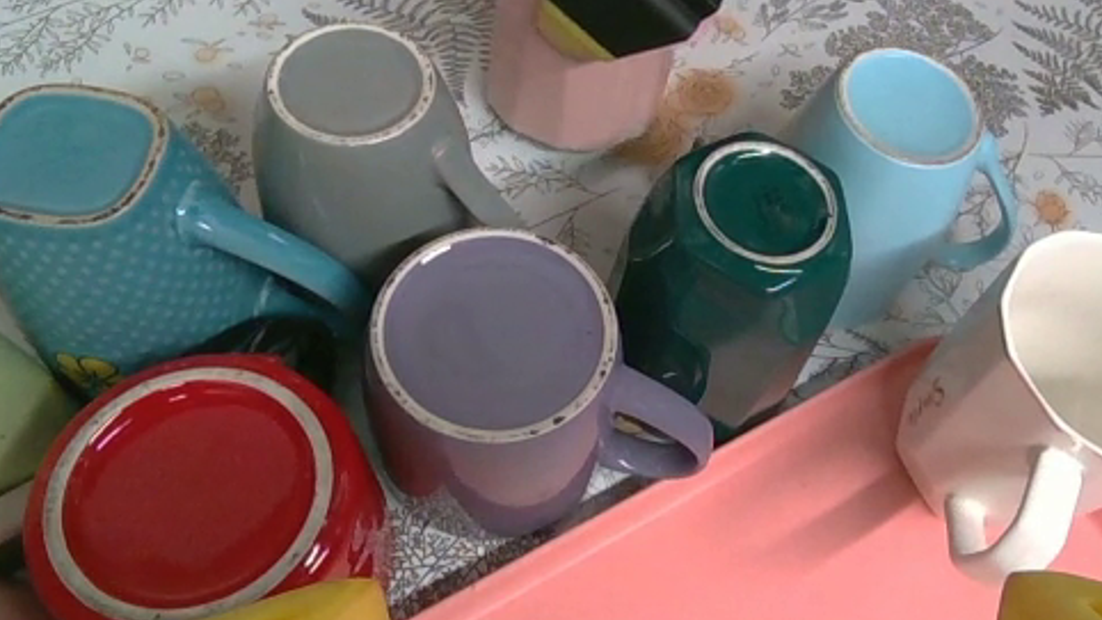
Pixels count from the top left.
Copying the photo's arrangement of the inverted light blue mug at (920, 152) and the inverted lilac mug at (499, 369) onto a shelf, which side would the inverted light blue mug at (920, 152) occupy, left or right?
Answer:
Right.
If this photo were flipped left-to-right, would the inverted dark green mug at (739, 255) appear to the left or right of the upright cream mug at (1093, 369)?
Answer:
Right.
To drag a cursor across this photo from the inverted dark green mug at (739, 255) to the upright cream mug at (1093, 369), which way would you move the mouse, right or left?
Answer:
Right.
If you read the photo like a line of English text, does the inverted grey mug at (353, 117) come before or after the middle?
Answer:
Before.
